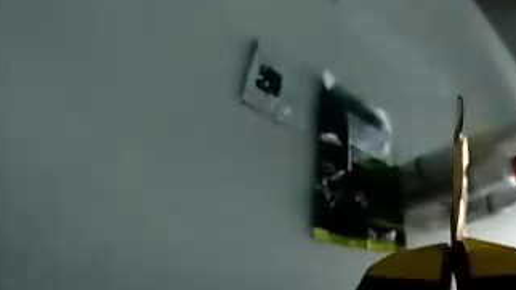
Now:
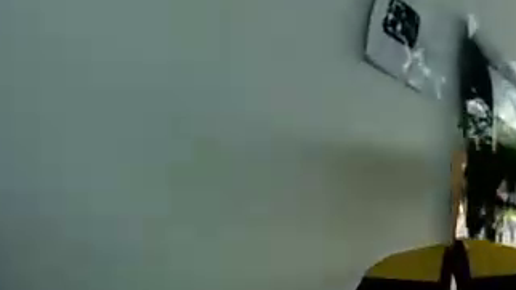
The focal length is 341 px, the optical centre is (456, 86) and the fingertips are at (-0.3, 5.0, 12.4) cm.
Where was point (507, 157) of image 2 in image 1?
[370, 181]
